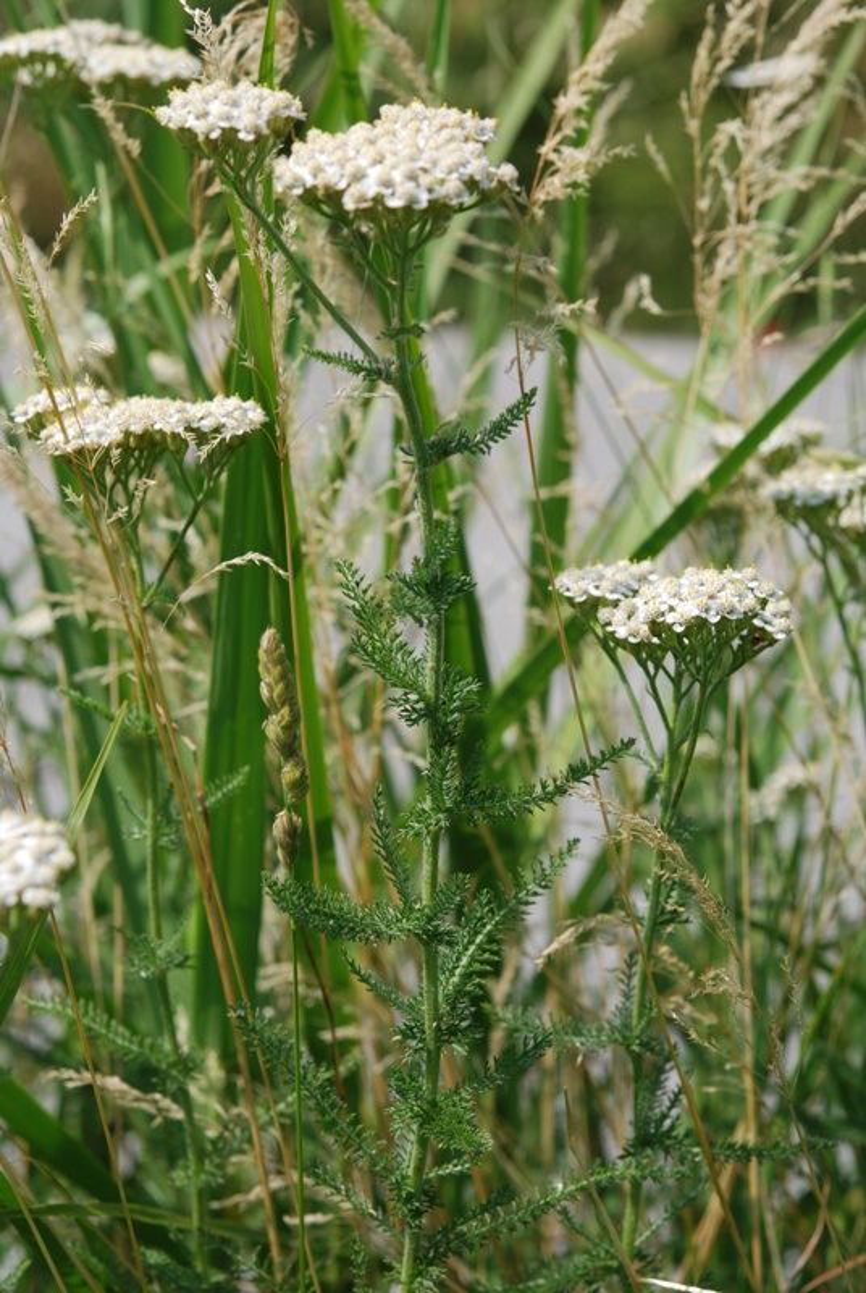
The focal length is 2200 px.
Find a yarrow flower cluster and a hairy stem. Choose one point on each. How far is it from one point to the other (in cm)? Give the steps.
Yarrow flower cluster: pixel (141, 422), depth ≈ 67.2 cm
Hairy stem: pixel (165, 1002), depth ≈ 70.3 cm
Offset across the image ≈ 18.2 cm
Depth offset = 70.3 - 67.2 = 3.1 cm
Distance = sqrt(offset across the image^2 + depth offset^2) = sqrt(18.2^2 + 3.1^2) = 18.5 cm
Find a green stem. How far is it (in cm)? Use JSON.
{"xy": [656, 904], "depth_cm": 68.1}
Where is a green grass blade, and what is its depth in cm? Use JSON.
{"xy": [239, 678], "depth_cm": 77.8}
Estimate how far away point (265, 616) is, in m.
0.77
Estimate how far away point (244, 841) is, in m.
0.78
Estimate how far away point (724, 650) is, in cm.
67.3
